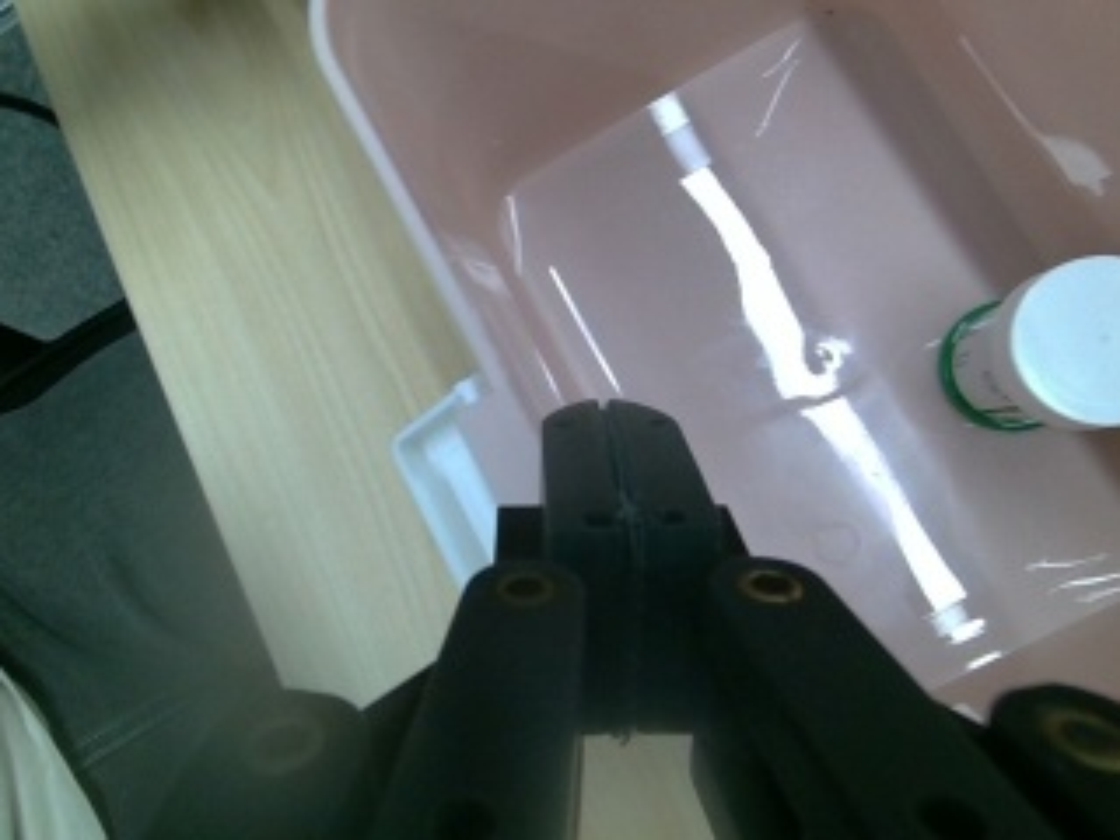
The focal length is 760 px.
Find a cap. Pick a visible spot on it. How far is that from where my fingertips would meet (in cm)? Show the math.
Where the fingertips would meet: pixel (598, 463), depth ≈ 11.2 cm
Cap: pixel (1104, 344), depth ≈ 17.6 cm
Forward = object depth − fingertip depth = 17.6 − 11.2 = 6.4 cm
Right of the fingertips ≈ 12.3 cm
Down from the fingertips ≈ -2.4 cm
Distance = √(forward² + right² + down²) = √(6.4² + 12.3² + (-2.4)²) = 14.1 cm
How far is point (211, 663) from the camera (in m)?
0.372
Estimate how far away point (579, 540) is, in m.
0.082
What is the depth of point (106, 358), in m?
0.390
